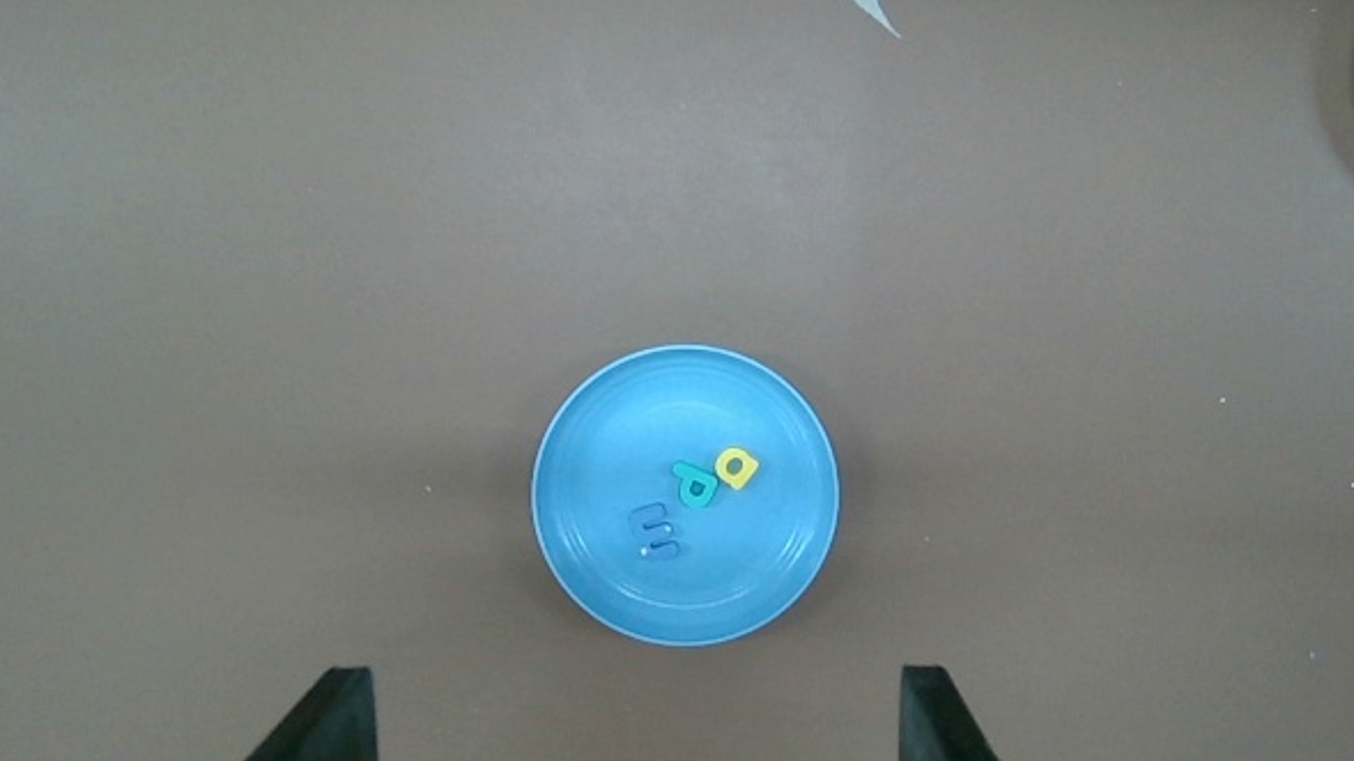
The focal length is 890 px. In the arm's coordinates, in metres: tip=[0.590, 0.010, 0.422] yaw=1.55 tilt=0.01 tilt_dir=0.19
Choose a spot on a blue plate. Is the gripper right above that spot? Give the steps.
Blue plate: pixel (677, 559)
Going straight down, the gripper lands at: (679, 380)
Gap right in the picture ~ -0.005 m
Gap up in the picture ~ -0.119 m
Picture right, in the arm's axes = (cos(yaw), sin(yaw)) = (cos(1.55), sin(1.55)) = (0.021, 1.000)
Picture up, in the arm's axes = (-sin(yaw), cos(yaw)) = (-1.000, 0.021)
Move = gap right * picture right + gap up * picture up = -0.005 * (0.021, 1.000) + (-0.119) * (-1.000, 0.021) = (0.119, -0.007) m
New position = tip + move = (0.590, 0.010) + (0.119, -0.007) = (0.709, 0.003) m
Distance to move = sqrt(0.119**2 + (-0.007)**2) = 0.119 m
Lined up (within 0.02 m)? 0.119 >= 0.02, so no
